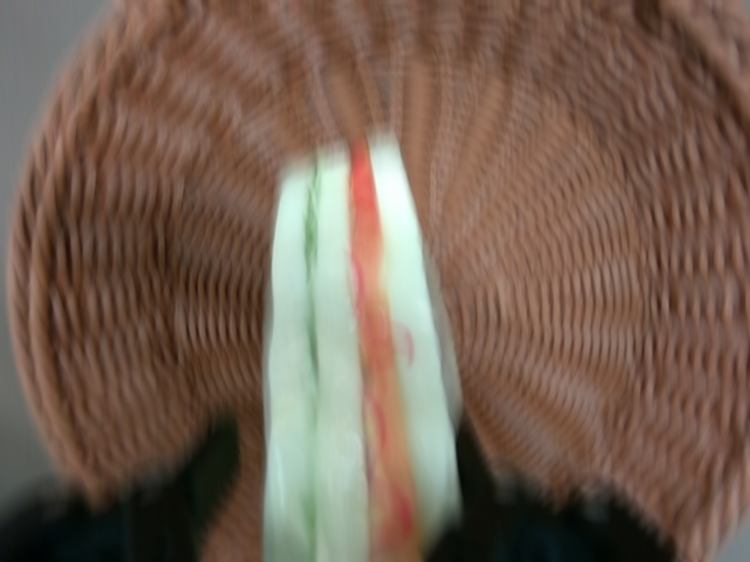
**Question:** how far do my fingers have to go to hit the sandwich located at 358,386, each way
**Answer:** Travel 0.006 m to the right, 0.032 m up and 0.036 m back.

